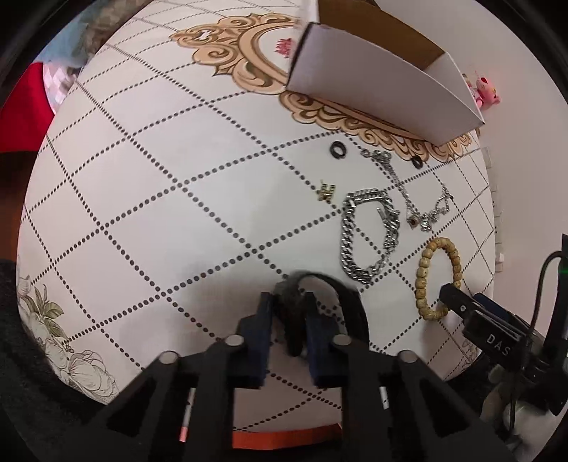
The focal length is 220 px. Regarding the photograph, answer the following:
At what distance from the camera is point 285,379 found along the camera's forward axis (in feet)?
0.418

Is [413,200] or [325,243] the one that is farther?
[413,200]

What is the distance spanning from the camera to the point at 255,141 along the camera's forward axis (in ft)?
0.448

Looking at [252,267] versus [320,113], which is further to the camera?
[320,113]

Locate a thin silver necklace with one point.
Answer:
(425, 223)

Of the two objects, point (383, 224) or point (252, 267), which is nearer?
point (252, 267)

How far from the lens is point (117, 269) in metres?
0.108

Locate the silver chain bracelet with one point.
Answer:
[369, 234]

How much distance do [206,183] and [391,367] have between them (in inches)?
5.38

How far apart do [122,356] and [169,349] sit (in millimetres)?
40

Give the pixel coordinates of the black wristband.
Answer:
[321, 302]

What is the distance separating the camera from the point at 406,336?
154 millimetres

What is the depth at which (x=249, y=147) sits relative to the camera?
0.135 meters

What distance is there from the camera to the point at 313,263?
139 millimetres

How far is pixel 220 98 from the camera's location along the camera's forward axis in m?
0.133

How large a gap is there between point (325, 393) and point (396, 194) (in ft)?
0.549

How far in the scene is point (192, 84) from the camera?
128mm

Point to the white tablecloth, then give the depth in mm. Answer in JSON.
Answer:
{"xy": [149, 198], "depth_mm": 117}

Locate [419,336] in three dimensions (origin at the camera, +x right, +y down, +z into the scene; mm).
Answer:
(121, 87, 158)

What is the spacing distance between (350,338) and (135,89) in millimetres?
229

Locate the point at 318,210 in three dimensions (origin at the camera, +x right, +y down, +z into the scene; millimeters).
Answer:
(22, -21, 143)

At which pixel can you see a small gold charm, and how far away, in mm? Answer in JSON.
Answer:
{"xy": [327, 191], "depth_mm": 145}
